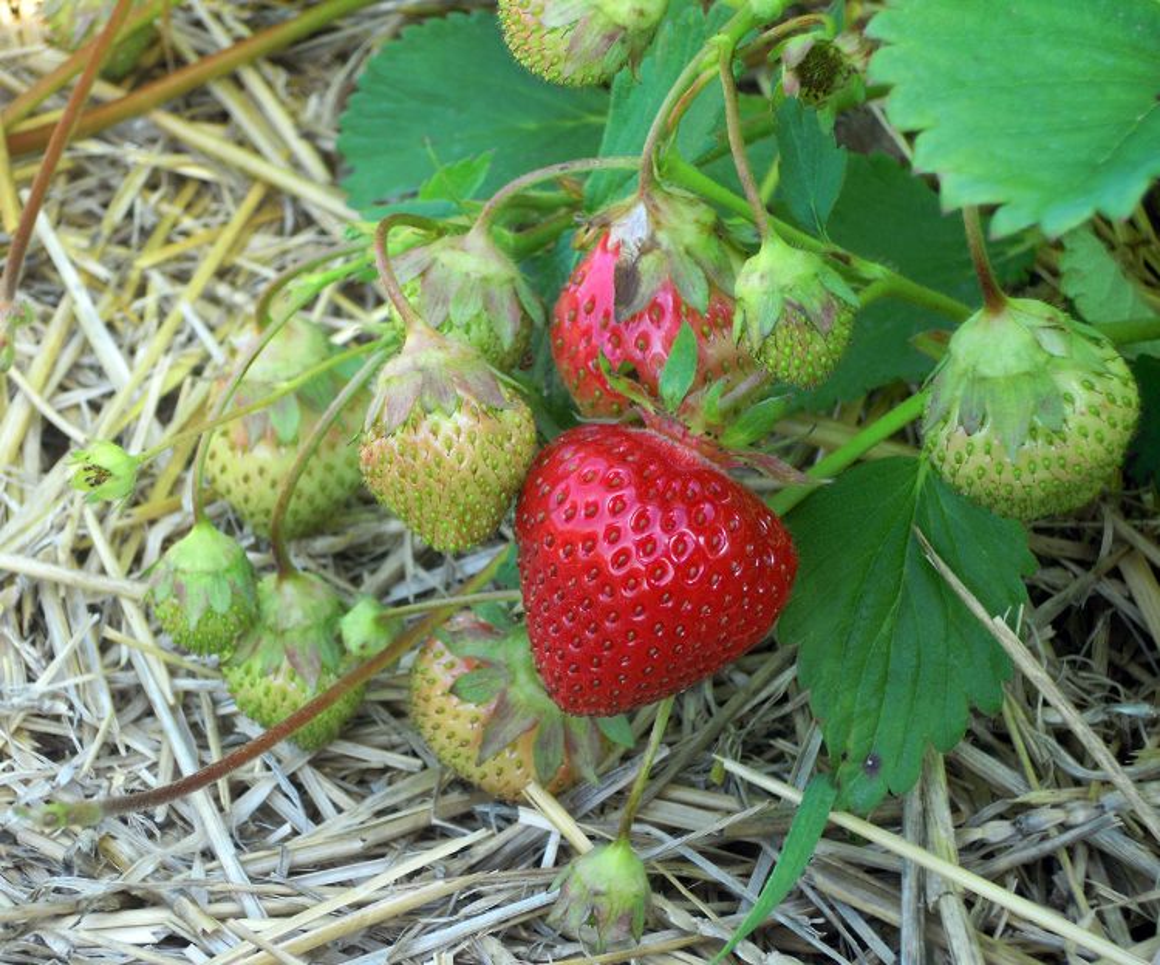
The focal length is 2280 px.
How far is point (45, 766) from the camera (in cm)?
33.5
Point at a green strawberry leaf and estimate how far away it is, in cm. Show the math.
Pixel: (897, 619)
Edge pixels: (870, 808), (910, 461)
Size in pixels = √((910 - 870)² + (808 - 461)²) = 349 px
Actual size ≈ 4.8 cm
Distance from the camera = focal length × actual size / size in pixels = 2280 × 4.8 / 349 = 31.4 cm
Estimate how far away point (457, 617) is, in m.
0.330
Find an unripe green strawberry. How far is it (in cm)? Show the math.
Pixel: (446, 443)
Edge pixels: (424, 325), (463, 548)
Size in pixels = √((463 - 424)² + (548 - 325)²) = 226 px
Actual size ≈ 2.9 cm
Distance from the camera = focal length × actual size / size in pixels = 2280 × 2.9 / 226 = 29.3 cm
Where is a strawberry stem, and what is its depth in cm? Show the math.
Pixel: (280, 729)
Edge pixels: (58, 821), (503, 557)
Size in pixels = √((503 - 58)² + (821 - 557)²) = 517 px
Actual size ≈ 7.1 cm
Distance from the camera = focal length × actual size / size in pixels = 2280 × 7.1 / 517 = 31.3 cm
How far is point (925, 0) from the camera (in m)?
0.282
